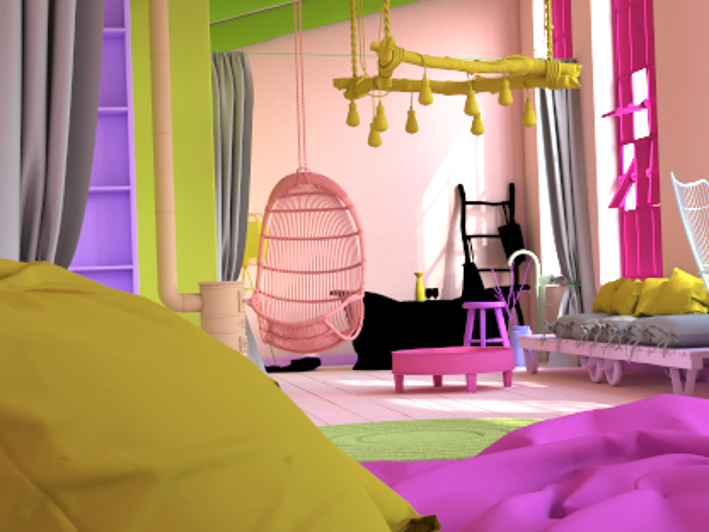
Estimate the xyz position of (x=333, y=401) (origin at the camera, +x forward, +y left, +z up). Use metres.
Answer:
(10.14, 0.14, -0.90)

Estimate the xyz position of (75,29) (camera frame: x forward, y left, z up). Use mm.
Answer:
(4683, 843, 718)

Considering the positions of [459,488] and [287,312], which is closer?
[459,488]

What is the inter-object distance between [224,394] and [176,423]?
11 centimetres

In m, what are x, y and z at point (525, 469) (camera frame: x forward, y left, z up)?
(2.77, -0.32, -0.38)

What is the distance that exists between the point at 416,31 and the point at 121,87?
20.1 ft

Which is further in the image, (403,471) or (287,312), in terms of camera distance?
(287,312)

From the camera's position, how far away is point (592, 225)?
1309cm

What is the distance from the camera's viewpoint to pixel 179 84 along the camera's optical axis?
11371mm

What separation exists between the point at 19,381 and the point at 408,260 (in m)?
13.6

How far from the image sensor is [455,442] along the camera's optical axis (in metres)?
6.70

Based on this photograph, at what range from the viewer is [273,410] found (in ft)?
5.38

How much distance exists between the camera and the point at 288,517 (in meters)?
1.51

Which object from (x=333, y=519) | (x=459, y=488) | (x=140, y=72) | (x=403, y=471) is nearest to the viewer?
(x=333, y=519)

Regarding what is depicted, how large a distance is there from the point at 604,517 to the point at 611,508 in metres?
0.04

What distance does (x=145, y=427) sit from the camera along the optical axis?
1.43 meters

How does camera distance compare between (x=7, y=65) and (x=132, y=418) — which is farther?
(x=7, y=65)

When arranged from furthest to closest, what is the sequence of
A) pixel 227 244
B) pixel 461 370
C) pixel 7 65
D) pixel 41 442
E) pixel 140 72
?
pixel 227 244, pixel 140 72, pixel 461 370, pixel 7 65, pixel 41 442

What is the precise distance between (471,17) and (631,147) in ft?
9.31

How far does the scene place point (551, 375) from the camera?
39.1 feet

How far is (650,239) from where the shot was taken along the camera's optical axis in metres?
12.3

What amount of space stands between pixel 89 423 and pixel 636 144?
11.5m

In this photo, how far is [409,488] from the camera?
2.59m
